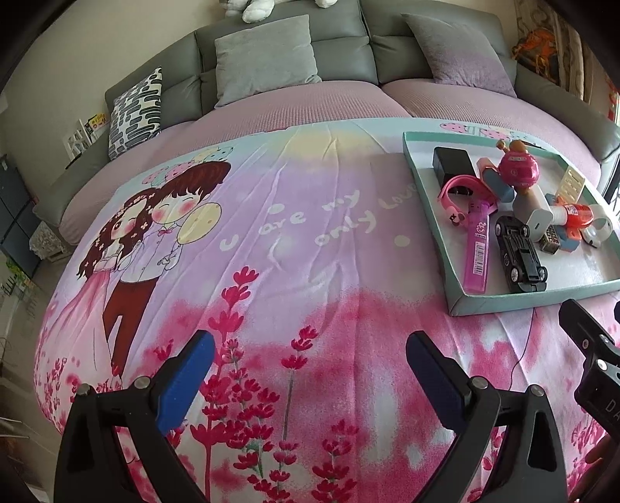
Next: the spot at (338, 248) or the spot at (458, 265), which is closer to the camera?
the spot at (458, 265)
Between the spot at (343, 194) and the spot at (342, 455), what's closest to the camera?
the spot at (342, 455)
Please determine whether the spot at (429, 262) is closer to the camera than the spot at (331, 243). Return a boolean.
true
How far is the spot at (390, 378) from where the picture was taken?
0.128 meters
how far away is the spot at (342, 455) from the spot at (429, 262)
0.152 meters
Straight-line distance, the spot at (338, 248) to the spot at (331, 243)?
0.010 meters
